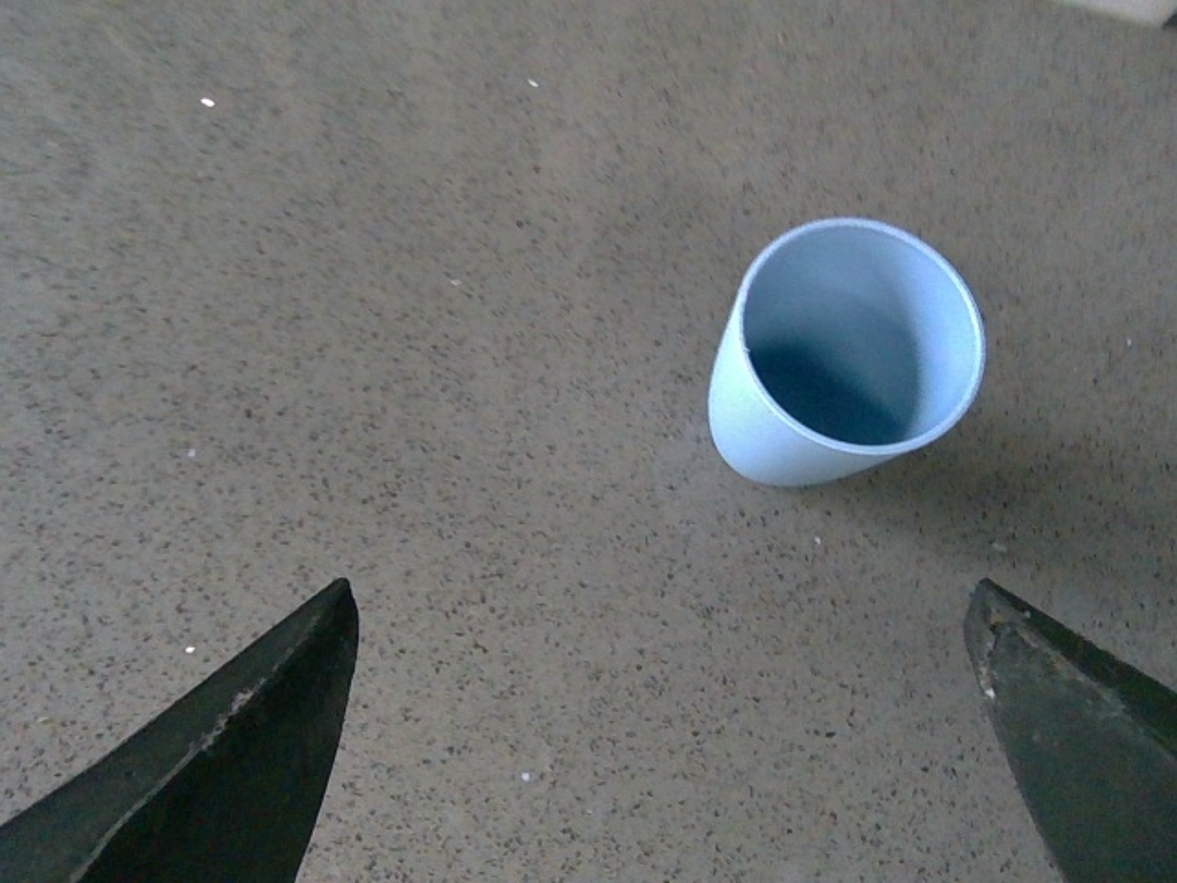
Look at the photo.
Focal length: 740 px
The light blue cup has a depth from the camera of 289 millimetres.
